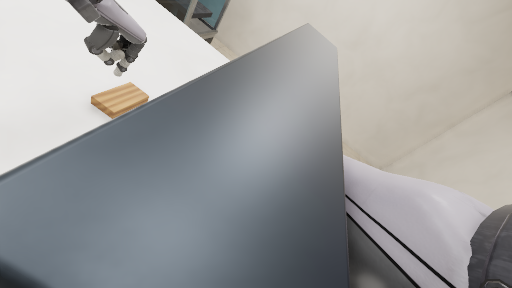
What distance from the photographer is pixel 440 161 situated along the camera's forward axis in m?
2.88

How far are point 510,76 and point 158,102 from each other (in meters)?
4.17

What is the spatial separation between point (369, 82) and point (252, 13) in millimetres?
2014

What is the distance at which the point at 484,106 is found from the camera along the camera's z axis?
2.85m

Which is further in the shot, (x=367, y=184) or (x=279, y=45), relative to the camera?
(x=279, y=45)

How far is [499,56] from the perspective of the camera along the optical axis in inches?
100.28

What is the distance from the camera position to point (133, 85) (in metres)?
0.64

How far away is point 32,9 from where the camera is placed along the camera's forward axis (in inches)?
25.19

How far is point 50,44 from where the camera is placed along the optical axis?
59.7 cm

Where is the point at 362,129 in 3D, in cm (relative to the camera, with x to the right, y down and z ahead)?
(177.9, -24.2, 351.2)

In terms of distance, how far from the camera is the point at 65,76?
56.1 cm

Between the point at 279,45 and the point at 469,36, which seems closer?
the point at 279,45

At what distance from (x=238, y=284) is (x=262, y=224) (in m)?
0.01

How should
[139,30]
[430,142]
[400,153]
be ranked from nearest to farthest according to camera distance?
1. [139,30]
2. [430,142]
3. [400,153]

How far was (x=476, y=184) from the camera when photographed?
7.623 feet

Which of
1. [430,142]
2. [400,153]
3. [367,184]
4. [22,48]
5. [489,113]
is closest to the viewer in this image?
[367,184]

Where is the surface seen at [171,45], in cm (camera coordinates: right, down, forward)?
(-38.1, -44.4, 94.8)

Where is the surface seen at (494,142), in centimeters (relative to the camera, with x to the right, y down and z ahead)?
(278.0, -1.7, 245.1)

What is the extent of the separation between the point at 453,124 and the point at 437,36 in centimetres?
130.2

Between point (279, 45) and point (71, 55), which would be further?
point (71, 55)

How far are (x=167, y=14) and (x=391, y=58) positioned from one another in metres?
2.96

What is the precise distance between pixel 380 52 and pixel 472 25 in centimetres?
94.8

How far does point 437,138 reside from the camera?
3180mm
